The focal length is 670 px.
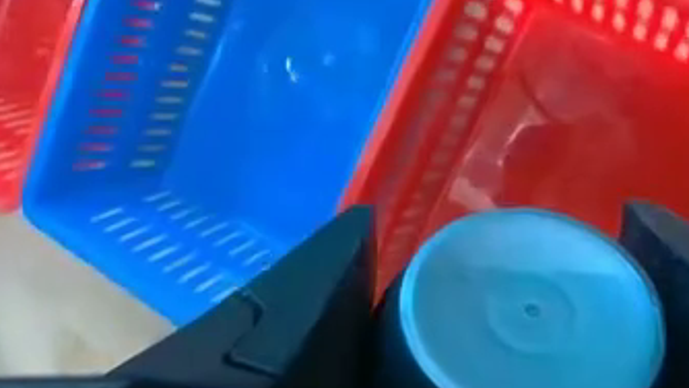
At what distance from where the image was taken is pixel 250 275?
0.832 feet

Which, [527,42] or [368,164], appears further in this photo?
[527,42]

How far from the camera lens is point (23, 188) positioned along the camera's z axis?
0.818 ft

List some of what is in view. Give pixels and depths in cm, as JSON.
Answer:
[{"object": "dark grey oval tube", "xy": [512, 347], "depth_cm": 7.8}]

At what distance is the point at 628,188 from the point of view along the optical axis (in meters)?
0.212

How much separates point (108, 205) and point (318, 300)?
0.207 metres

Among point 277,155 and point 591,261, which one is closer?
point 591,261

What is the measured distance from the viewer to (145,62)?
10.12 inches

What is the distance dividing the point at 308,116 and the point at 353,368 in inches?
7.16

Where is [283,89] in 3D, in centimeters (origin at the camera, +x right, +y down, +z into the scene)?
(-2.3, -4.1, 26.6)

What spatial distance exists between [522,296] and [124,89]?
208 mm

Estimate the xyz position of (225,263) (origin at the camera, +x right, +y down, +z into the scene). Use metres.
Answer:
(-0.042, 0.024, 0.256)

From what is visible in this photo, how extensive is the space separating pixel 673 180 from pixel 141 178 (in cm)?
20.1

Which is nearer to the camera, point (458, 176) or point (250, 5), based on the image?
point (458, 176)

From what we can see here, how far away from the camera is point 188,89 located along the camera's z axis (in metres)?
0.279

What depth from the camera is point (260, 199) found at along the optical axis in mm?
277

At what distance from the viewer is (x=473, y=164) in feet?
0.764

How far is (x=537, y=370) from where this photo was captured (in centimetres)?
7.6
